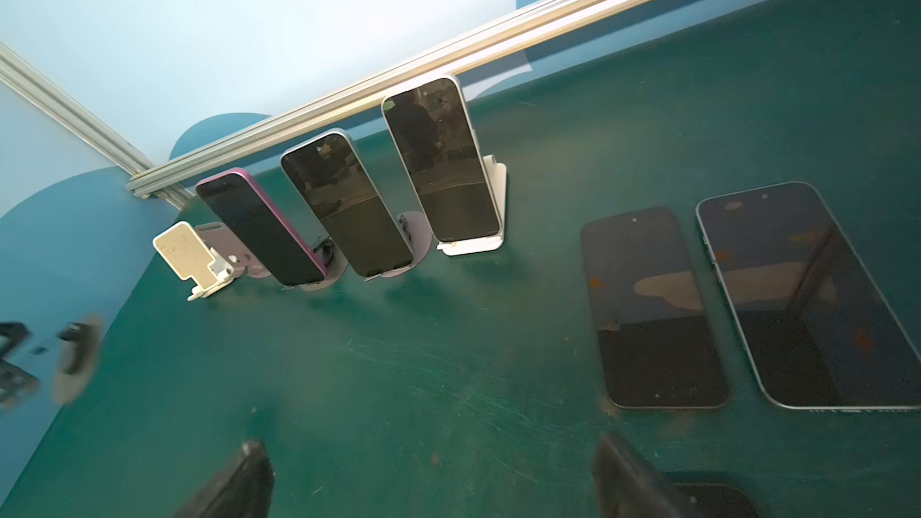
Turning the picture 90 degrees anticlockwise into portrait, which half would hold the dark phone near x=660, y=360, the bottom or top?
top

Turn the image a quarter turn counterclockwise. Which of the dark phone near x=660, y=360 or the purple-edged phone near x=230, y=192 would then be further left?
the purple-edged phone

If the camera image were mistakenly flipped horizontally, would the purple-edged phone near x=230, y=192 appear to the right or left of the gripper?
right

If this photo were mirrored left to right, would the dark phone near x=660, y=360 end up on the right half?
no

